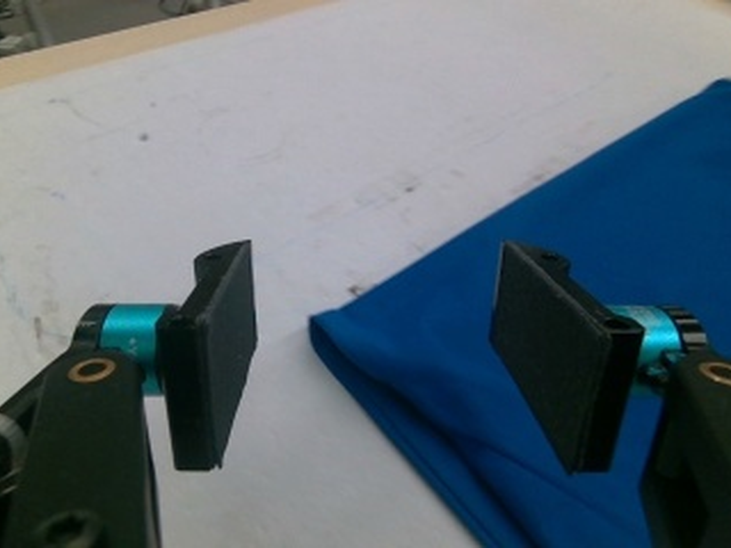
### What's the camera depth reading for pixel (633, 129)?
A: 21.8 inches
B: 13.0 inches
B

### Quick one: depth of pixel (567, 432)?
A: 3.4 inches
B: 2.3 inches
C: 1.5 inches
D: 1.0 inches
A

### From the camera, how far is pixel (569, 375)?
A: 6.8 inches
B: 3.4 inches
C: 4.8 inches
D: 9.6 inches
B

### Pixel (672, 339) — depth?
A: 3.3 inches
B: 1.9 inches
A

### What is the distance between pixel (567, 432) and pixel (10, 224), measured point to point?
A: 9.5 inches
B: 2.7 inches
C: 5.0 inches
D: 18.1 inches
A

